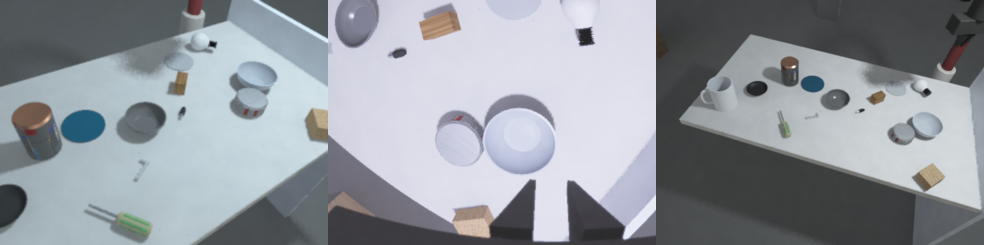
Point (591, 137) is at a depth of 43.6 cm.
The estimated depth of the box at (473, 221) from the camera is 50.0 cm.
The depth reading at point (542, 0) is 37.7 cm.
